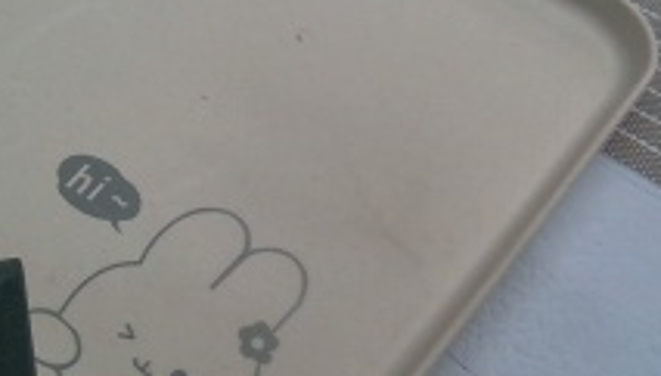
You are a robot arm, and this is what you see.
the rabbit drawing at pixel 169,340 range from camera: 7.2 inches
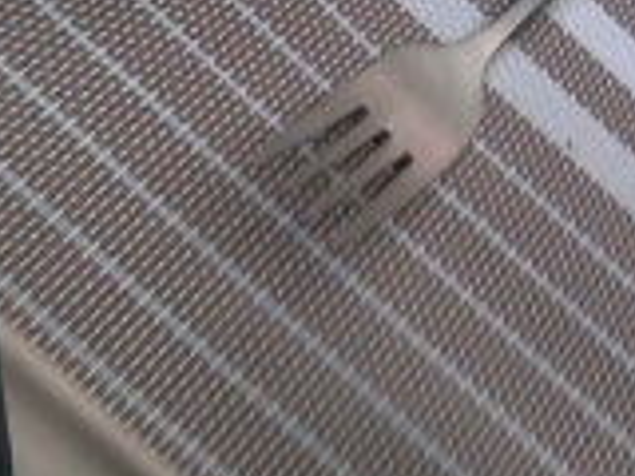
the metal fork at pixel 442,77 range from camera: 6.2 inches
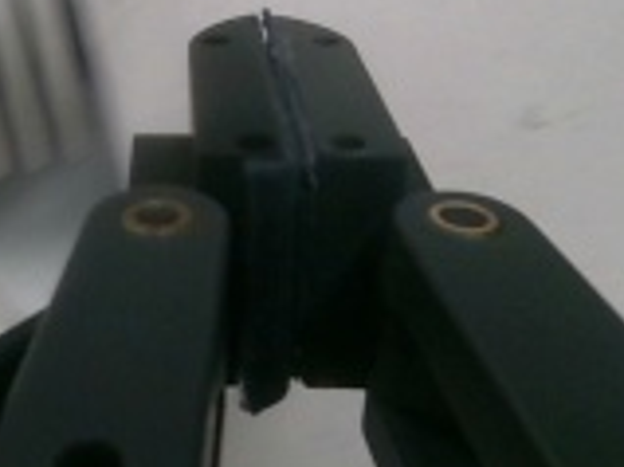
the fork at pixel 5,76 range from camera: 4.7 inches
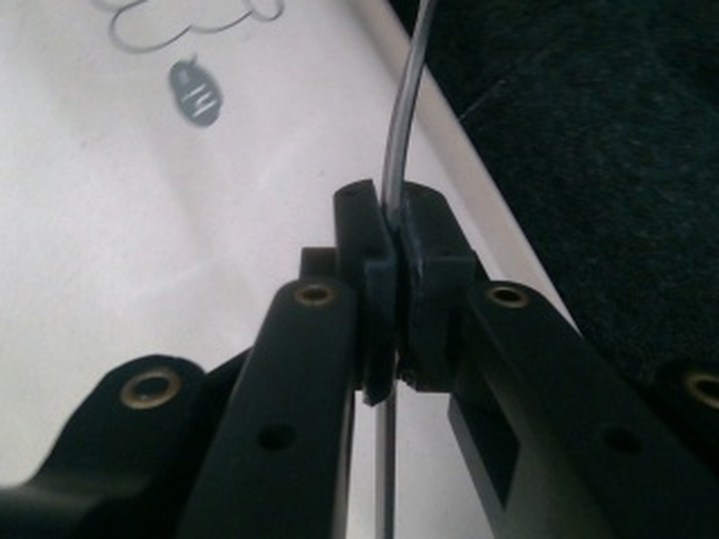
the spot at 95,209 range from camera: 7.4 inches
